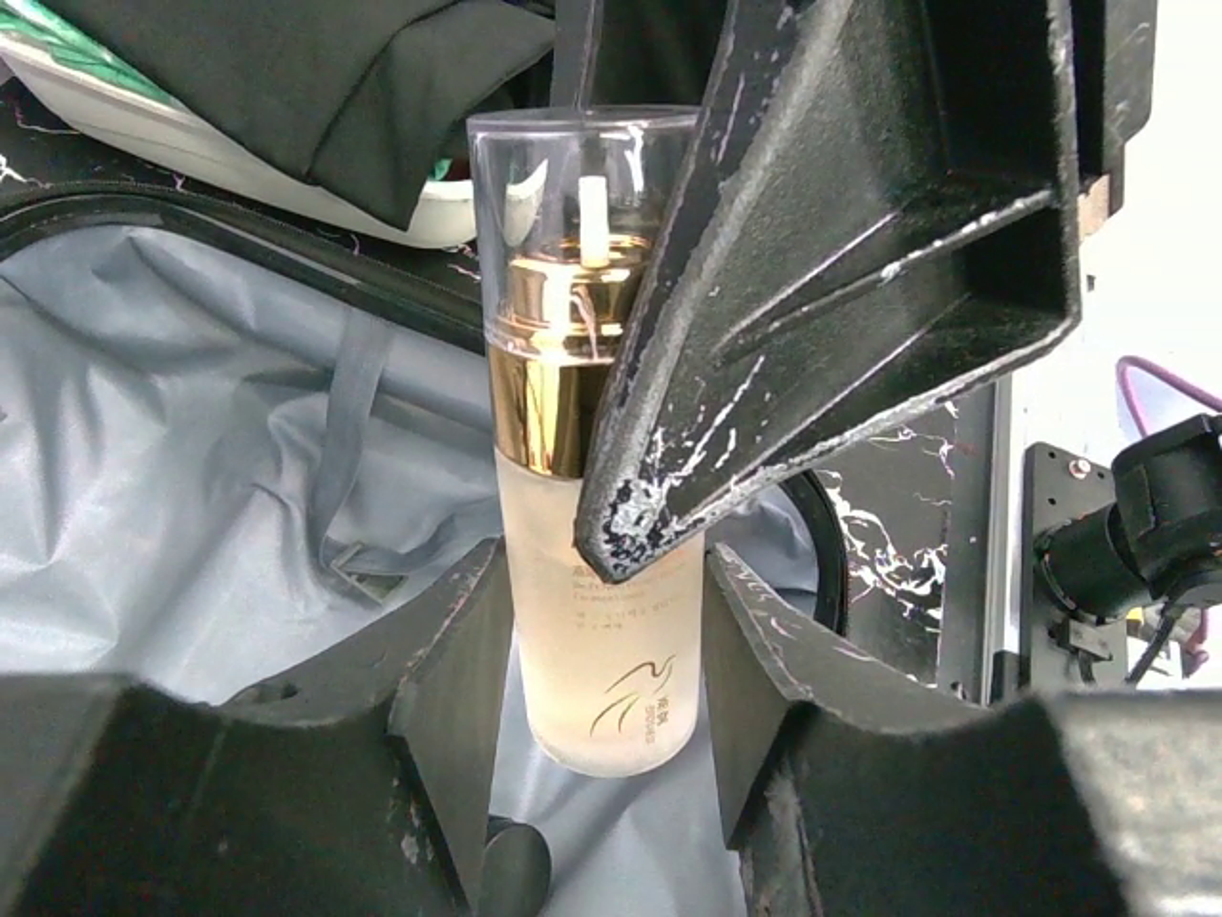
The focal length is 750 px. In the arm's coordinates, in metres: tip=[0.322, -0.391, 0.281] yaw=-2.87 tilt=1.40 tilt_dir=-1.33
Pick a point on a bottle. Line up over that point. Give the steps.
Bottle: pixel (608, 654)
Spot straight below the gripper: (604, 561)
Gap right in the image ~ -0.003 m
Gap up in the image ~ -0.024 m
Image right, in the arm's axes = (cos(yaw), sin(yaw)) = (cos(-2.87), sin(-2.87)) = (-0.963, -0.268)
Image up, in the arm's axes = (-sin(yaw), cos(yaw)) = (0.268, -0.963)
Move = gap right * image right + gap up * image up = -0.003 * (-0.963, -0.268) + (-0.024) * (0.268, -0.963) = (-0.004, 0.024) m
Target = tip + move = (0.322, -0.391) + (-0.004, 0.024) = (0.318, -0.367) m
Distance to move = sqrt((-0.004)**2 + 0.024**2) = 0.024 m
Lined up before the move (within 0.02 m)? 0.024 >= 0.02, so no
